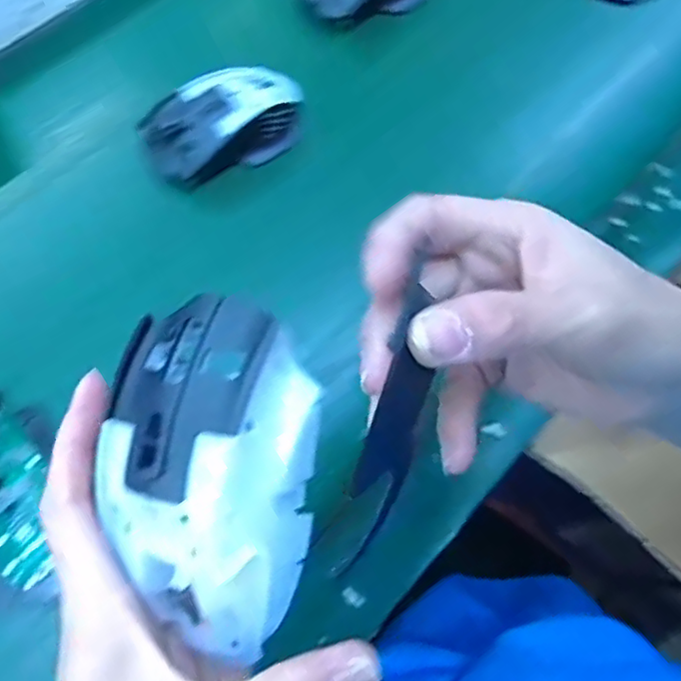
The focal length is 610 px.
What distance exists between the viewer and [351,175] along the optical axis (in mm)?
615

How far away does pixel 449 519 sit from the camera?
0.35 meters

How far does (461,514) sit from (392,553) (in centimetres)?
4.3

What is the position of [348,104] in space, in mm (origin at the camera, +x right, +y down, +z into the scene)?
(9, -238, 593)

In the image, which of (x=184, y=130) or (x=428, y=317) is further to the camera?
(x=184, y=130)

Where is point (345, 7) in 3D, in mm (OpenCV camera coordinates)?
(4, -248, 430)

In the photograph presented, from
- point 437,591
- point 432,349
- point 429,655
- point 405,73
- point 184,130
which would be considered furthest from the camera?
point 405,73

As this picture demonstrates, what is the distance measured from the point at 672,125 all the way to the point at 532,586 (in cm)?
35.3

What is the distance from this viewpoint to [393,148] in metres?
0.60

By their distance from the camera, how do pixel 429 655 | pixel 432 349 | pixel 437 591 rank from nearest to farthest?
1. pixel 432 349
2. pixel 429 655
3. pixel 437 591

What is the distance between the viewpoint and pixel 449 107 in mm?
551

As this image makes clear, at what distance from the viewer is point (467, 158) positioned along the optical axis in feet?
1.86

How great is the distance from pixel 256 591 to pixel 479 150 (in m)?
0.47

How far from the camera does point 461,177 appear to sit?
0.58 m

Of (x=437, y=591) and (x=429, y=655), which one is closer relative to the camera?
(x=429, y=655)

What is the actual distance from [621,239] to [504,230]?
265 mm

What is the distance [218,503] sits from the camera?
177 mm

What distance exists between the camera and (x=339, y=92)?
588 millimetres

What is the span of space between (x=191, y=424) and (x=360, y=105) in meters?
0.49

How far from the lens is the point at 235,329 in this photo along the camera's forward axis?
191 millimetres

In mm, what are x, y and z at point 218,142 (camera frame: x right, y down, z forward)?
(-79, -128, 375)

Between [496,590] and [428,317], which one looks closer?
[428,317]
